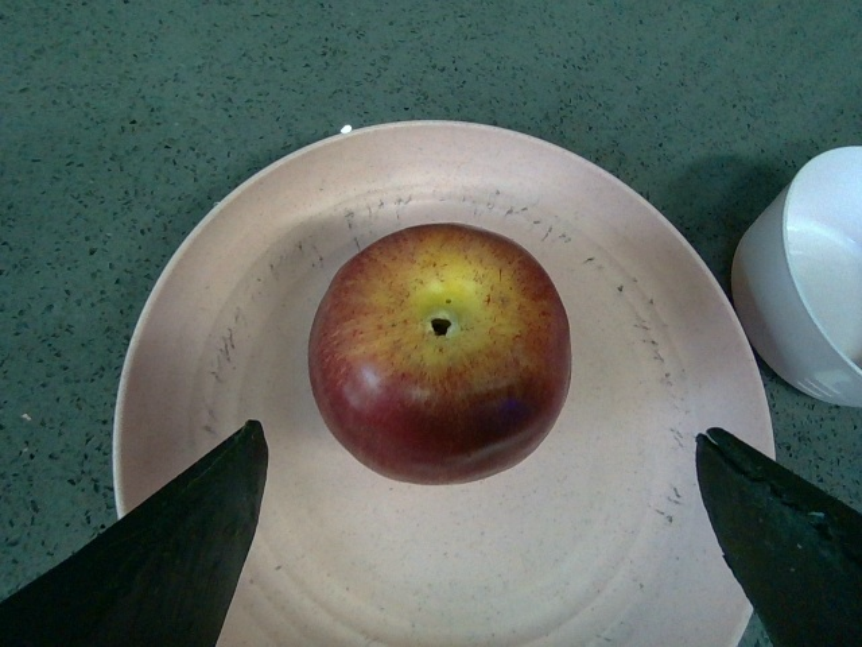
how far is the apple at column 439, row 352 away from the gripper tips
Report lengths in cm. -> approx. 3 centimetres
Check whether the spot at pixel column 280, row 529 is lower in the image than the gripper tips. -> yes
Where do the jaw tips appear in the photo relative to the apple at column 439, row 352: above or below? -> below
